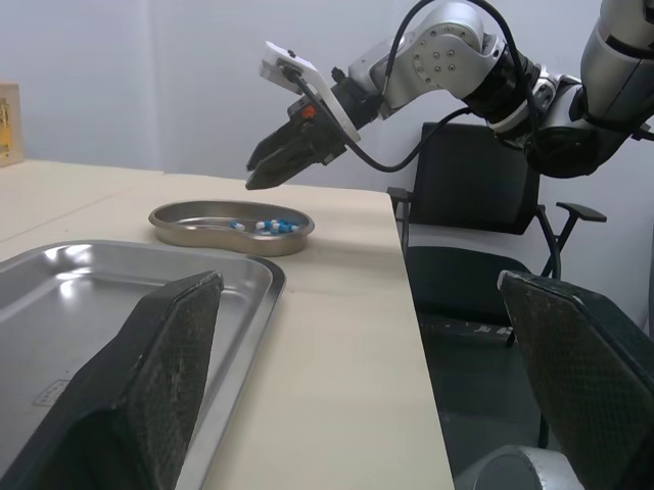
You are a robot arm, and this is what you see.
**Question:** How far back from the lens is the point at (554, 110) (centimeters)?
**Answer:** 35

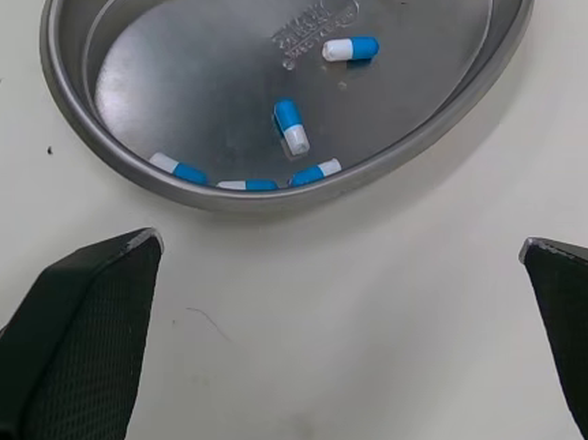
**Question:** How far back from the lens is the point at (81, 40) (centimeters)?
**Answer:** 17

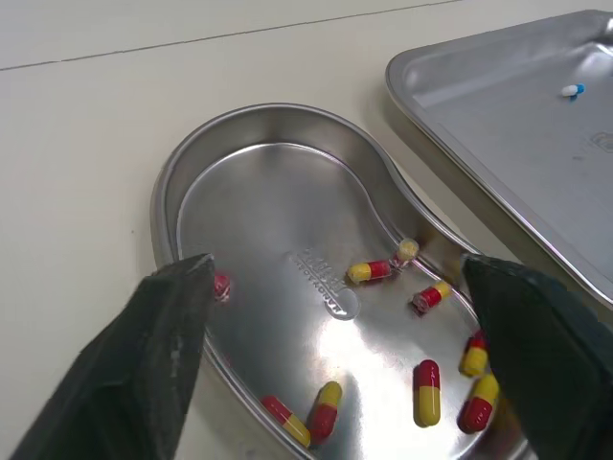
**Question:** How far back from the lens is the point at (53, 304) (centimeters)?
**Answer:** 13

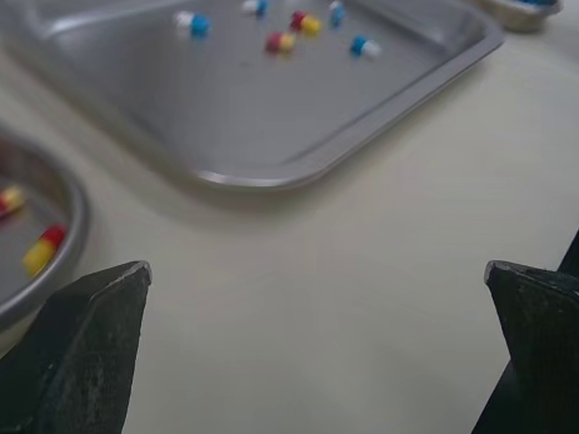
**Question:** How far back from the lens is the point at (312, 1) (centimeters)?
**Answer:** 38

